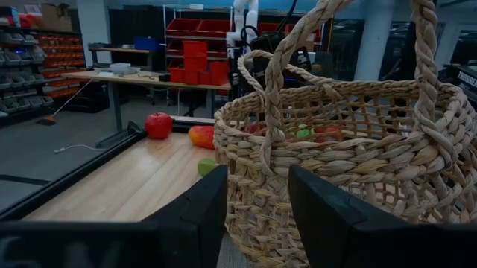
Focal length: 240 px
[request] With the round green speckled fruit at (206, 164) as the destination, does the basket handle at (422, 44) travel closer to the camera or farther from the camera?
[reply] farther
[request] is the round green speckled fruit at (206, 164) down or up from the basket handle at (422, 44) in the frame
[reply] down
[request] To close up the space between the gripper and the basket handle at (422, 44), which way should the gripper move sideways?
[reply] right
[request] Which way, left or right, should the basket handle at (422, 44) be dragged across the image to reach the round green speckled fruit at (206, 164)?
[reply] left
